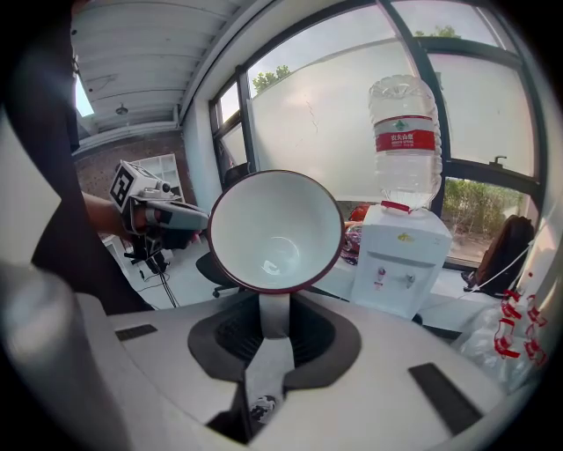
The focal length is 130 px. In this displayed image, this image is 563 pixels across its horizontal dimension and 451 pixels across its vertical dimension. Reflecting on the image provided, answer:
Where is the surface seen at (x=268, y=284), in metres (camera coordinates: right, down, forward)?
(-0.009, 0.039, 0.081)

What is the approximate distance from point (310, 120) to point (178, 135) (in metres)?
3.240

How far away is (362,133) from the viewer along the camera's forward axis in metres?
0.778

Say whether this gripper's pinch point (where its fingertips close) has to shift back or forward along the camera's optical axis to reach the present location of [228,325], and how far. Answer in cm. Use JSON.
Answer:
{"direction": "back", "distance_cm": 5.0}

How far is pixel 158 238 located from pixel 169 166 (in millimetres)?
3290

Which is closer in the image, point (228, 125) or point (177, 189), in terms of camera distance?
point (228, 125)

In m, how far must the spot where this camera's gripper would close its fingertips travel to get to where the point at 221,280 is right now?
0.875

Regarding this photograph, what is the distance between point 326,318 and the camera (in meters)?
0.062

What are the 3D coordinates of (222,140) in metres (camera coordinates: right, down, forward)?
(-1.082, -1.490, 2.046)

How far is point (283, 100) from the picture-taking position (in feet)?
3.503

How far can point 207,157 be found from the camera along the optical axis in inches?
80.80

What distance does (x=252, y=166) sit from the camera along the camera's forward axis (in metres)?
1.581

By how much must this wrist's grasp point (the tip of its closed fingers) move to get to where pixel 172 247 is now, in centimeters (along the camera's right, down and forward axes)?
(-20.2, -0.7, 10.3)

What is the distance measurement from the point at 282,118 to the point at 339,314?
1573 millimetres

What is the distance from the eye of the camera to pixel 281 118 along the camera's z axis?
46.11 inches

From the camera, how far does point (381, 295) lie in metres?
0.452

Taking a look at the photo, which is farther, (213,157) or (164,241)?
(213,157)

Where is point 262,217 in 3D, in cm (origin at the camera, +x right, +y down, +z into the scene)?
(-1.5, -0.5, 9.9)

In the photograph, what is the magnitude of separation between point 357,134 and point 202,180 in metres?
2.482

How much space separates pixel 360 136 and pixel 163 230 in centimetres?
119.7

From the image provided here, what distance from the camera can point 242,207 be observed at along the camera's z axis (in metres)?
0.097

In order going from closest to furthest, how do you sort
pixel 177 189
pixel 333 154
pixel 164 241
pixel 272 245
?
pixel 272 245, pixel 164 241, pixel 333 154, pixel 177 189

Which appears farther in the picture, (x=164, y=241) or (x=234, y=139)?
(x=234, y=139)

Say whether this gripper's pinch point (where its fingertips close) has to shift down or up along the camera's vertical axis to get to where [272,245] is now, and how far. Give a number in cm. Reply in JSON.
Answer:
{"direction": "up", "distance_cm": 3.7}

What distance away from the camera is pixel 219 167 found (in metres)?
2.241

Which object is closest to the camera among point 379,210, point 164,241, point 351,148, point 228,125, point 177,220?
point 177,220

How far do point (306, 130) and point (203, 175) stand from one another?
1.941 m
